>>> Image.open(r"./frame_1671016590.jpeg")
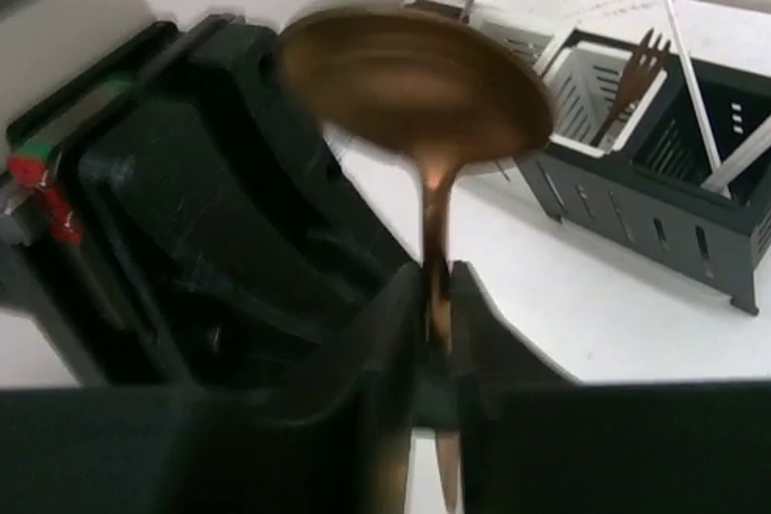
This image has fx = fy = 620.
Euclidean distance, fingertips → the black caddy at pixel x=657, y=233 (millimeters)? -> 305
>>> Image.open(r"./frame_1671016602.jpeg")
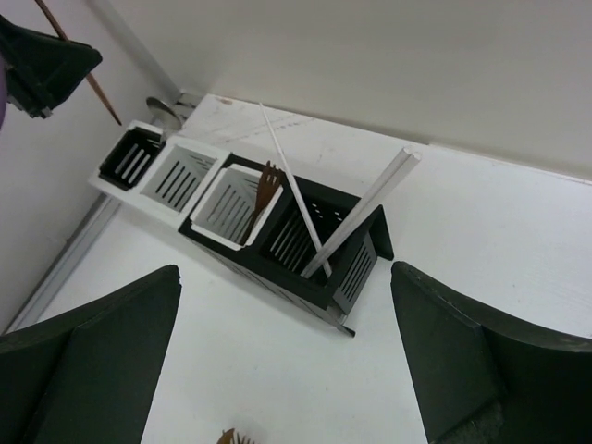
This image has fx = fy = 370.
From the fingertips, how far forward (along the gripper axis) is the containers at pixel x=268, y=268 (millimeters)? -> 103
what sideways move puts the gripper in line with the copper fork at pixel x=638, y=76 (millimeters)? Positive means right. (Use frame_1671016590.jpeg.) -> 133
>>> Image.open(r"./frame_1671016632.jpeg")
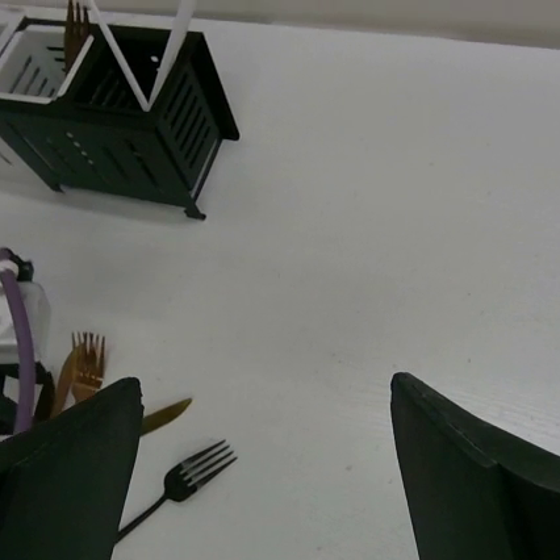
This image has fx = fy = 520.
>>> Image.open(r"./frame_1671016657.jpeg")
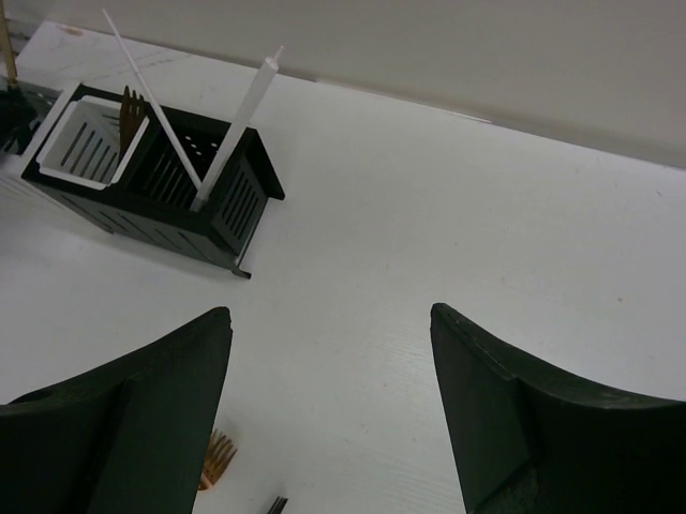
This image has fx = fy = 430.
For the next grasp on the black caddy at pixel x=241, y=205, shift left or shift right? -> left
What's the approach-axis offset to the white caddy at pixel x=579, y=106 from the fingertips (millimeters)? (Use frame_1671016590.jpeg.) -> 296
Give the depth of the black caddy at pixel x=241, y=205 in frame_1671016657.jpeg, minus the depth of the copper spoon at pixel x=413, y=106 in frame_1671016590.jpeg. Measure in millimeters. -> 291
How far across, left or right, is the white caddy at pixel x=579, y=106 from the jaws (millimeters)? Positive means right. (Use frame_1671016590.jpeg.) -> 106
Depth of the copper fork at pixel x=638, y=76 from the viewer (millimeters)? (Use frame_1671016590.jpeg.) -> 428
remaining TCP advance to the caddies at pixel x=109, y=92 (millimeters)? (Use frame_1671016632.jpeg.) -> 375
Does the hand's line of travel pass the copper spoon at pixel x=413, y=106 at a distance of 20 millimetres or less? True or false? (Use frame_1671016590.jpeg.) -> False
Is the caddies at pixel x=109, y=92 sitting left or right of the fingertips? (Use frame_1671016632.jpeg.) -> left
